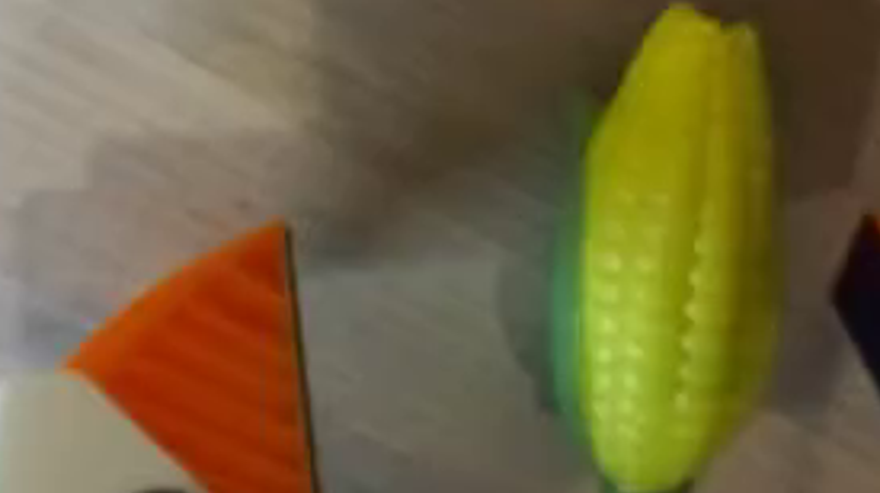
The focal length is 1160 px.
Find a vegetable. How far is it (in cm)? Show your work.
Position in the image: (673, 260)
Edge pixels: (551, 256), (781, 275)
Size in pixels = sqrt((781 - 551)^2 + (275 - 256)^2) = 231 px
Real size: about 3.7 cm
Distance from the camera = focal length * real size / size in pixels = 1160 * 3.7 / 231 = 18.6 cm
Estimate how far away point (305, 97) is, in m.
0.20
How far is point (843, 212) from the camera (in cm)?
22.0
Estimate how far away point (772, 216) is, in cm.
18.9
